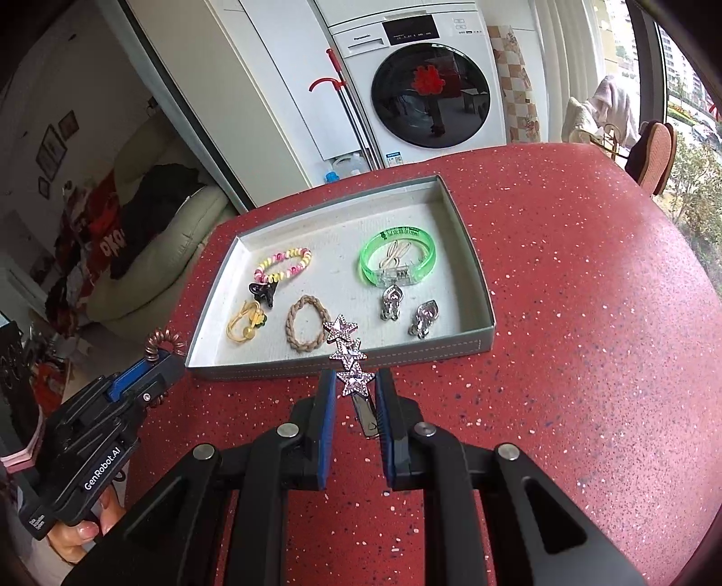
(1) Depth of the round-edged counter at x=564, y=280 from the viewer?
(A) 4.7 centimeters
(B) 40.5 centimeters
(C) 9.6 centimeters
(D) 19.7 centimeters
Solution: D
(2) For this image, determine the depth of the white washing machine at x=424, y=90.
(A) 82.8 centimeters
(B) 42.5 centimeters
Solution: A
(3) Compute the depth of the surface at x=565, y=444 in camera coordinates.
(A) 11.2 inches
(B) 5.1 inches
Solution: B
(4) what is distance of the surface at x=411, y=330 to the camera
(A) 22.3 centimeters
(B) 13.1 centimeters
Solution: A
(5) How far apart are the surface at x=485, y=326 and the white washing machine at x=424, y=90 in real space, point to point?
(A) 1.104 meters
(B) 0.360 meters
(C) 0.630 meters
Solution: A
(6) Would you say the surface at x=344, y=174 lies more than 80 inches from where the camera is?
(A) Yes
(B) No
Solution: B
